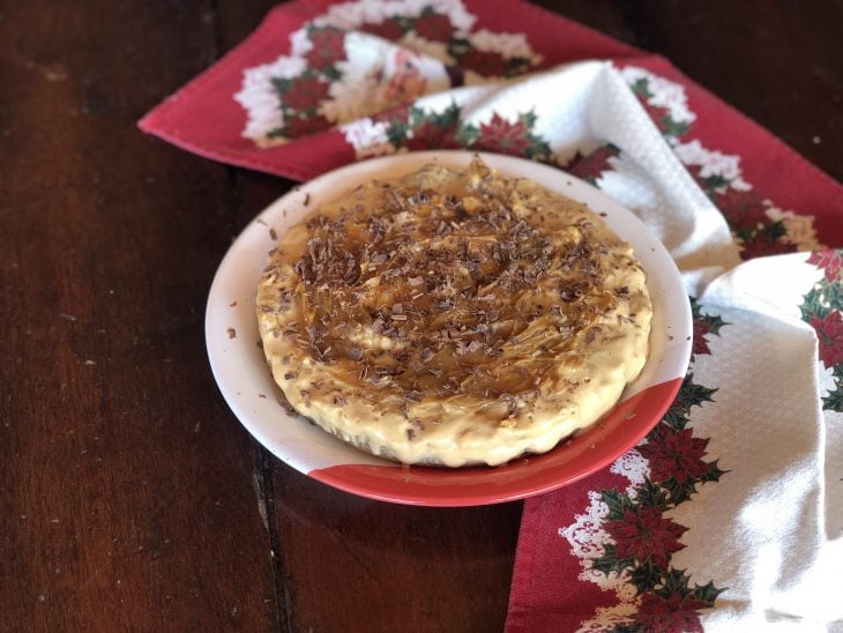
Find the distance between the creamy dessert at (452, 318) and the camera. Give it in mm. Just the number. 759
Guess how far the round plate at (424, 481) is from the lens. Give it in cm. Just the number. 71.0
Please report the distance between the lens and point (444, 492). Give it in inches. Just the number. 27.6
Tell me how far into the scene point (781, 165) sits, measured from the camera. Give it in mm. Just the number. 930
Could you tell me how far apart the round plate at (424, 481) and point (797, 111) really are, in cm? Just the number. 46.5
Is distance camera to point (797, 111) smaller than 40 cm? No
